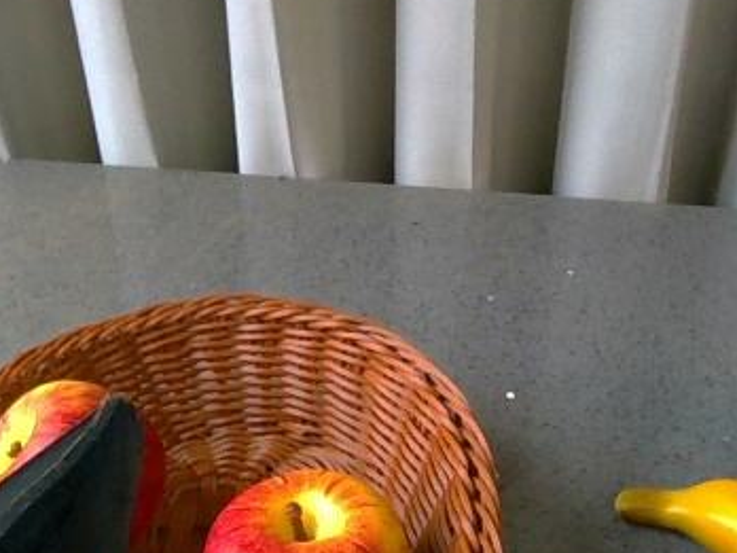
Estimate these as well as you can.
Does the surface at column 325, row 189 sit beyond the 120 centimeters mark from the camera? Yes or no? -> no
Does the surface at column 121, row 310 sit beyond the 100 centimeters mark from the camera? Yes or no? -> no
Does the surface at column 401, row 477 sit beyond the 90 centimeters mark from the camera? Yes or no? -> no
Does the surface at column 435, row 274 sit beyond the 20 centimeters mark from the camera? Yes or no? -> yes
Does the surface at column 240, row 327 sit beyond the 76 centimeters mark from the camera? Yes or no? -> no
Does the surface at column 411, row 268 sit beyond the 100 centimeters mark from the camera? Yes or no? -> no
